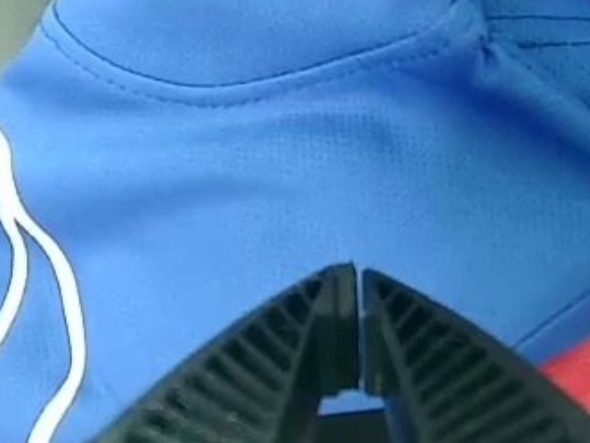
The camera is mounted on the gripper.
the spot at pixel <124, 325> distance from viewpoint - 174 millimetres
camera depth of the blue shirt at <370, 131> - 152 millimetres
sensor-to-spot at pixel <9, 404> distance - 182 millimetres
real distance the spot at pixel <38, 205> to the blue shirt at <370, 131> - 71 millimetres
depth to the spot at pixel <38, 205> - 175 millimetres
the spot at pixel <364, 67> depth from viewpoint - 147 millimetres
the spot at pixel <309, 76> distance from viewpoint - 153 millimetres
